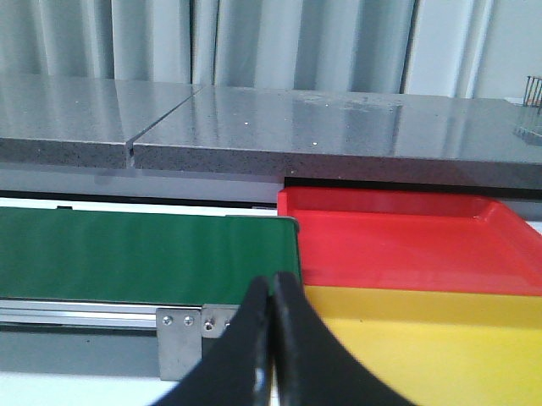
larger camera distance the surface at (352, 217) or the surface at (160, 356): the surface at (352, 217)
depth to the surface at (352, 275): 18.5 in
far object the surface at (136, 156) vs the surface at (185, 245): the surface at (136, 156)
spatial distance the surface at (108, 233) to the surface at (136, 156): 8.8 in
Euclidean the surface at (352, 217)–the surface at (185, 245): 11.8 in
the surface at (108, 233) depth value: 15.7 in
